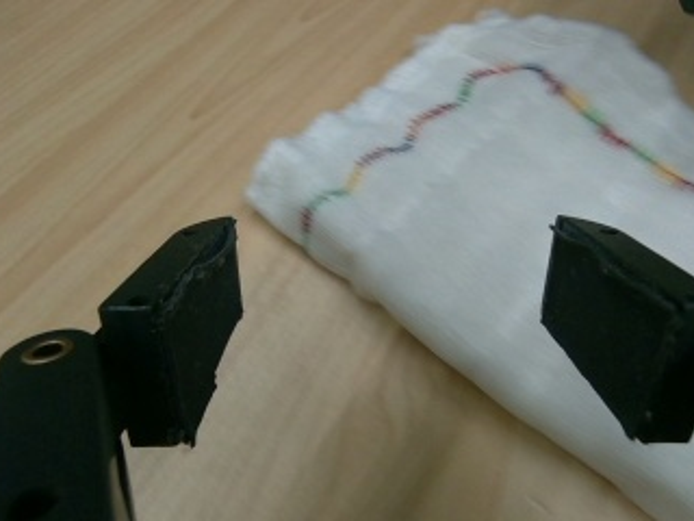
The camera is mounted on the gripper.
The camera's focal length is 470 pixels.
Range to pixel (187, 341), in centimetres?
About 8cm

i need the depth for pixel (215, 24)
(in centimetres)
About 24cm

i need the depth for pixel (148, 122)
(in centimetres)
About 21cm

